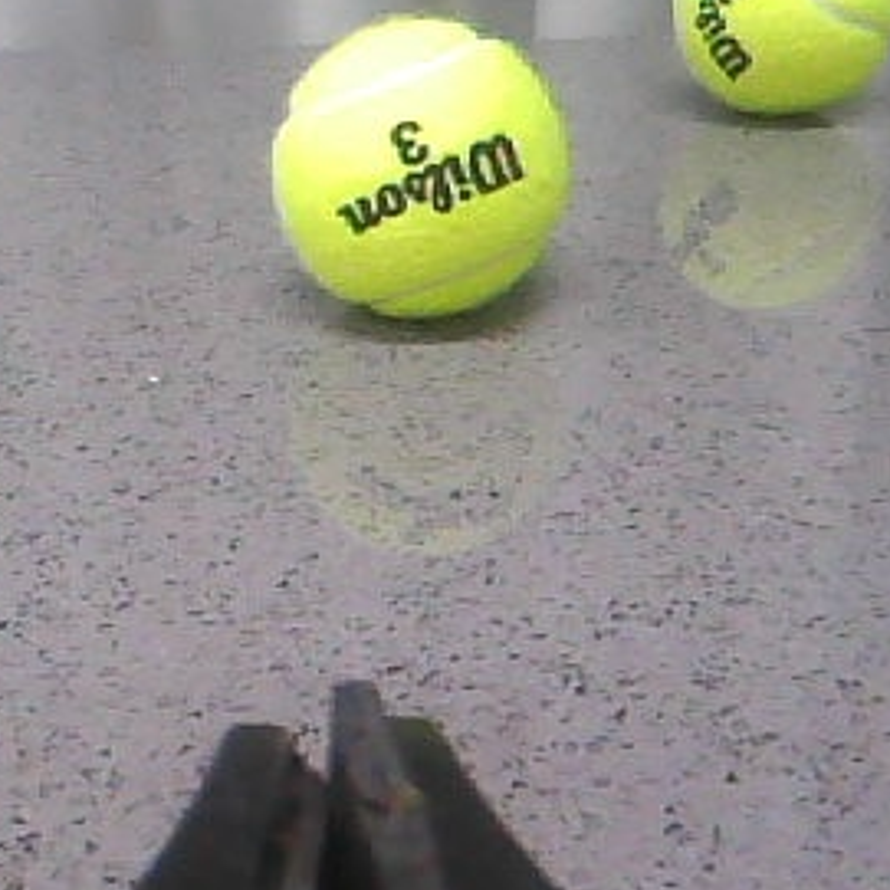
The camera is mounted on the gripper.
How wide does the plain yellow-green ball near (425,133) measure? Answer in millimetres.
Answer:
65 mm
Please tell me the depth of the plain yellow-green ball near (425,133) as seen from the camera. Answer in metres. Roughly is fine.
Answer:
0.34 m
